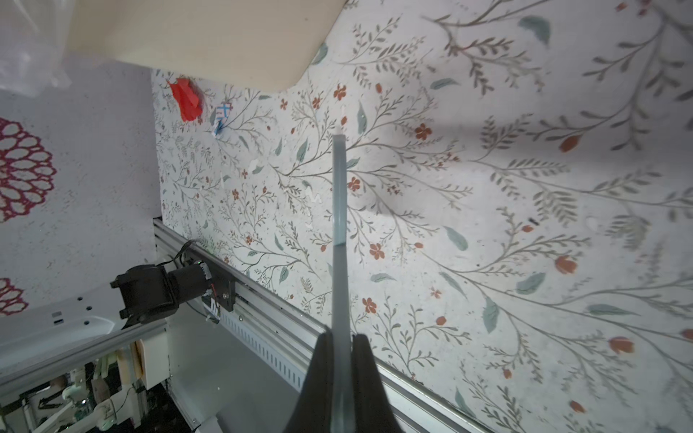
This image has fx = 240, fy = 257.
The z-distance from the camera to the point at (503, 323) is 8.0 in.
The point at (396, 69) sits 9.0 in from the camera.
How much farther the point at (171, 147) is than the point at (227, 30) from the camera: 13.8 in.
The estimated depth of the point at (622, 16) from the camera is 5.7 in.
